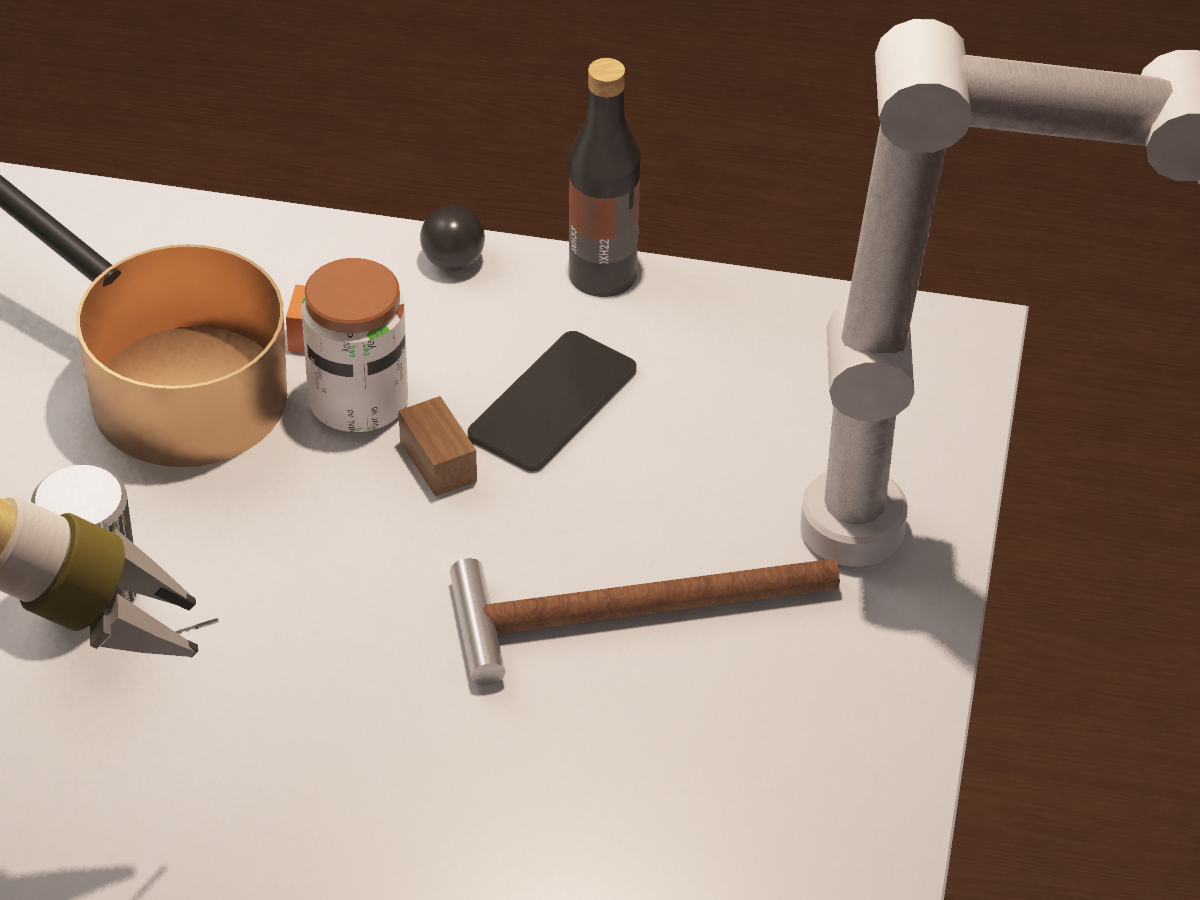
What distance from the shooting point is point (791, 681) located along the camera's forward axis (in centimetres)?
252.6

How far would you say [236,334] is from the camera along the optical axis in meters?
2.776

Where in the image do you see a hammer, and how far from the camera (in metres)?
[612,603], 2.548 metres

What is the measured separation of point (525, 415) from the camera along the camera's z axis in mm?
2709

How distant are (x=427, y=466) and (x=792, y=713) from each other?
375mm

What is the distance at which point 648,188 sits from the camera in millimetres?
4319

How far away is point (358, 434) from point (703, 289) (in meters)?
0.342

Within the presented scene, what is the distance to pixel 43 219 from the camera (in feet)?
8.920

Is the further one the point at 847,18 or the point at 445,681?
the point at 847,18

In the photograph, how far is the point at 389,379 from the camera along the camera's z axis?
266.7cm

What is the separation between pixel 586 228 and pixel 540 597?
1.231 ft

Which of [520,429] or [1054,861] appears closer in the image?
[520,429]

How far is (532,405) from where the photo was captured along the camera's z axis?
2.717 meters

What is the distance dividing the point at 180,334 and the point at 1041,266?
5.677 ft

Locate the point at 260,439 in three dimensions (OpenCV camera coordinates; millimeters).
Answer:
(-282, -9, 2694)

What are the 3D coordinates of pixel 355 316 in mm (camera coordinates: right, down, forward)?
(-197, -108, 2612)

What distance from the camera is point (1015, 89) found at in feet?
7.488

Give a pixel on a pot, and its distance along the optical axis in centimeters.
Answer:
(173,344), 276.7 centimeters

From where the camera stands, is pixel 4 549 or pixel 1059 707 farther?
pixel 1059 707
